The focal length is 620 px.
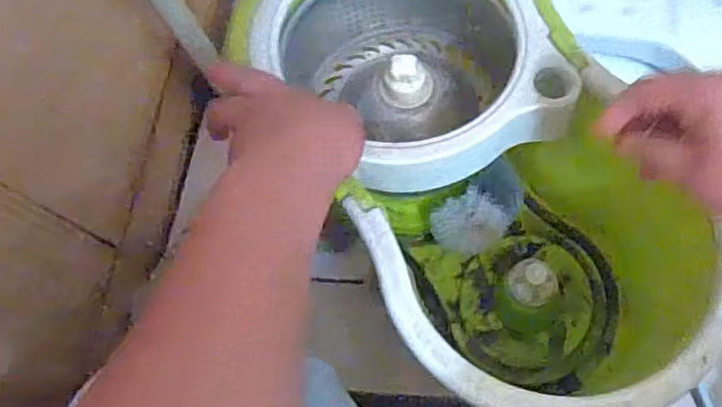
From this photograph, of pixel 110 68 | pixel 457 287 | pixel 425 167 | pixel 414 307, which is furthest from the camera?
pixel 457 287

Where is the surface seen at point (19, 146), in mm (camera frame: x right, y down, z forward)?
(-230, -42, 492)

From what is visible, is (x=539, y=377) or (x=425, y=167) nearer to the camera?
(x=425, y=167)

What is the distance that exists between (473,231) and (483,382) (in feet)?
0.790

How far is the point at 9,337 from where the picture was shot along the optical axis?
1.641 ft

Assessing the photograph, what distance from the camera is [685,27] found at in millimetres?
712

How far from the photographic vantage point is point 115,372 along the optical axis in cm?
29.8

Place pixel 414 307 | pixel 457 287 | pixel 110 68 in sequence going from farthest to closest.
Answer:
pixel 457 287 → pixel 110 68 → pixel 414 307

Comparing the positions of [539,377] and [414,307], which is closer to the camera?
[414,307]

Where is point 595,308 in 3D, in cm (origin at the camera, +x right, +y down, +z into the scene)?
(23.7, 10.6, 59.6)

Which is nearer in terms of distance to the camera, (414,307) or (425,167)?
(414,307)

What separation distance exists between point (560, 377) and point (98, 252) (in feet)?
1.382

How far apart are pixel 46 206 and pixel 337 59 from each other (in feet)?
0.862

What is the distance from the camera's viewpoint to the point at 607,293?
59.9cm

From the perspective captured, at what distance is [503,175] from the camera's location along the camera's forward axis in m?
0.593

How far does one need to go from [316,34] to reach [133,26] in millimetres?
153

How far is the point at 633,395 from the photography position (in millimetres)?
362

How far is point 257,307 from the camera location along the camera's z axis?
321mm

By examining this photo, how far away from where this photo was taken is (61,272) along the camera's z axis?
53.8cm

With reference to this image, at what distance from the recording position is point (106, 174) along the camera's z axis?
22.57 inches

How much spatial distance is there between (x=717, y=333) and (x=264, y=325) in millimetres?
275

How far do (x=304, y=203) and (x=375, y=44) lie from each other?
0.324 meters

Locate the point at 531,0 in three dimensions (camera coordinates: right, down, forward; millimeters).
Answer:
(139, -163, 475)
